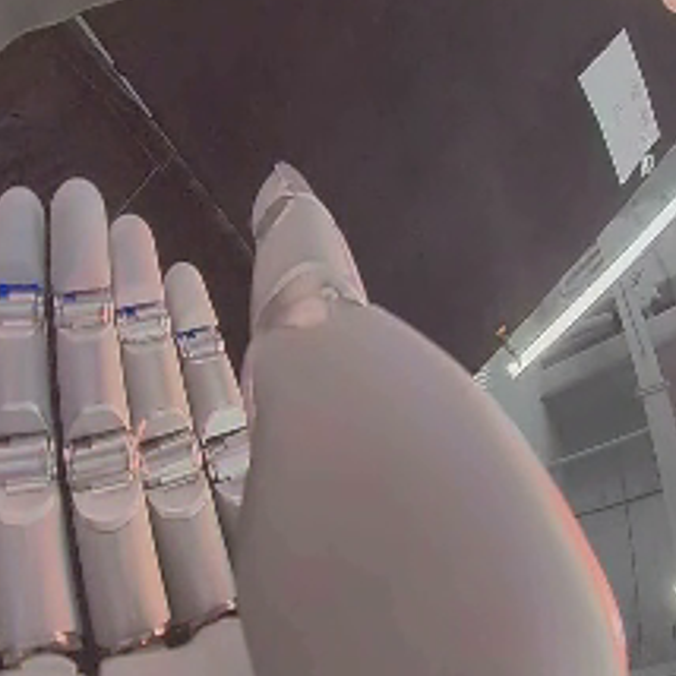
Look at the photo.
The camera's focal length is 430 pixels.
(1) How much larger is the depth of pixel (595, 405) than that of pixel (560, 175)? Tell me briefly.
Solution: About 190.4 centimeters.
(2) How much larger is the depth of pixel (175, 115) than that of pixel (74, 93)? Tell me briefly.
Solution: About 16.9 centimeters.
(3) How much larger is the depth of pixel (633, 630) than that of pixel (260, 108)? Tell me briefly.
Solution: About 112.6 centimeters.
